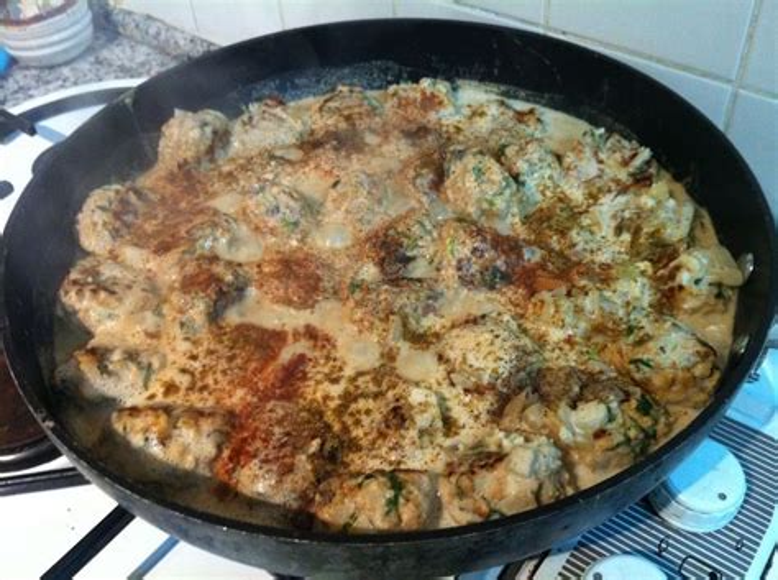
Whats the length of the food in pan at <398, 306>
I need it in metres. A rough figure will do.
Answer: 0.31 metres
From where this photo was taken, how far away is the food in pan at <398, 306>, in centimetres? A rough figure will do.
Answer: 55 centimetres
